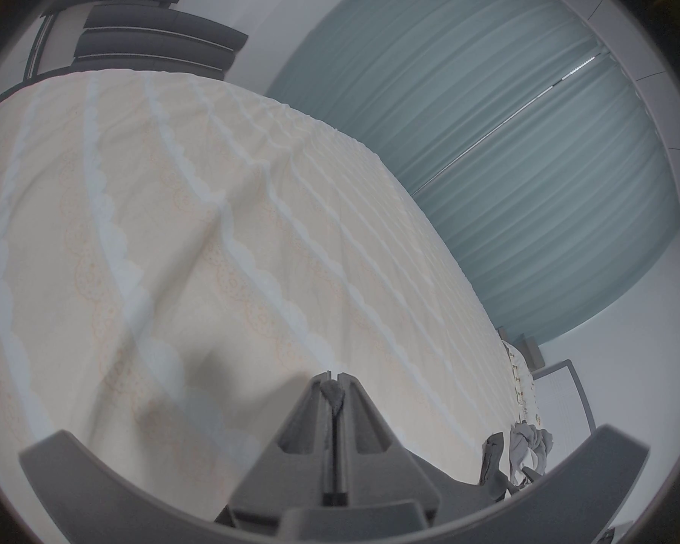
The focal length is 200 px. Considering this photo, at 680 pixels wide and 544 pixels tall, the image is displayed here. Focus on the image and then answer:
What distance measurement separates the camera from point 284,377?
0.343ft

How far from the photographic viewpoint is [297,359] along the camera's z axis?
0.12 m

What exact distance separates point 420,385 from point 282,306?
0.591 ft

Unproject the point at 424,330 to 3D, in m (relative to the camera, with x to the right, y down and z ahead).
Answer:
(0.125, 0.085, 0.270)

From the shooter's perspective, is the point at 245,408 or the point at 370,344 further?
the point at 370,344

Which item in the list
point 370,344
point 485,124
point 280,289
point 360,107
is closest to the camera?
point 280,289

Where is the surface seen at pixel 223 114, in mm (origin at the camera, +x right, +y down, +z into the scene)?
(-157, -218, 199)

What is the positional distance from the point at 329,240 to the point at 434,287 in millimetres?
302

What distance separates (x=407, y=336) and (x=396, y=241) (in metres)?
0.21

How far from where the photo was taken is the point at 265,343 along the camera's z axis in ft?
0.35

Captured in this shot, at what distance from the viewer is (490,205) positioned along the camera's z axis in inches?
41.45

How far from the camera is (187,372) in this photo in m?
0.07

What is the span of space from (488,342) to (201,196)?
0.95 meters

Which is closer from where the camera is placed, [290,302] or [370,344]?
[290,302]

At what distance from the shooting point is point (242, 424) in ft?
0.25

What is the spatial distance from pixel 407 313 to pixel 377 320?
0.08 metres

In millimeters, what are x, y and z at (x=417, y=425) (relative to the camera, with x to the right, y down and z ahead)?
(80, 154, 159)

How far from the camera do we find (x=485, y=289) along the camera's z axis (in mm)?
1269

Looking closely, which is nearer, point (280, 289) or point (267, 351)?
point (267, 351)

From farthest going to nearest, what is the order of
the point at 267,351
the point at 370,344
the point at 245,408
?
the point at 370,344 → the point at 267,351 → the point at 245,408

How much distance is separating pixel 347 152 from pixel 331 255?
46.3 cm

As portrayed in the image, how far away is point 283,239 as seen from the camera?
0.536ft

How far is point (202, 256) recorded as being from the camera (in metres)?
0.10
